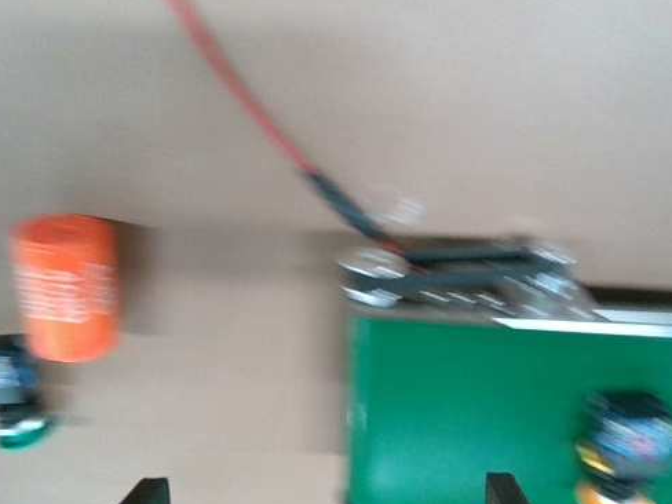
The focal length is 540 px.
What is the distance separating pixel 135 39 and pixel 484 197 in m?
0.209

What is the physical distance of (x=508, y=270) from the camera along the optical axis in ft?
0.918

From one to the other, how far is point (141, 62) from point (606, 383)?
1.005ft

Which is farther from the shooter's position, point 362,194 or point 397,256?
point 362,194

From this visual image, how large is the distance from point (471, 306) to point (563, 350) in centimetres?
5.5

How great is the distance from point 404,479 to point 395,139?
20.5cm

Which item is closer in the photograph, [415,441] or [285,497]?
[415,441]

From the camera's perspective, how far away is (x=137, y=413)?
0.401 metres

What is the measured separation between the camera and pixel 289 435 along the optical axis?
15.81 inches

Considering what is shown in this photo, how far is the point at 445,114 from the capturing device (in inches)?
11.63

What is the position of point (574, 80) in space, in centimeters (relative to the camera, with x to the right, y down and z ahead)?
(12.8, -9.2, 28.3)

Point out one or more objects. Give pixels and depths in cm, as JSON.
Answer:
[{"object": "green button", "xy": [4, 387], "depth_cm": 36.3}]

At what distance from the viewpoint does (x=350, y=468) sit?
0.324 meters

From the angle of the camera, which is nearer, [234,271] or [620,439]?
[620,439]

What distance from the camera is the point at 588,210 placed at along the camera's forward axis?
1.023 ft

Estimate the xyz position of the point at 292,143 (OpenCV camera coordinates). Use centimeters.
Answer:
(-2.4, -6.1, 30.8)

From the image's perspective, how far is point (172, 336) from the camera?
370 mm

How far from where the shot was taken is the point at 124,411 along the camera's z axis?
1.314ft
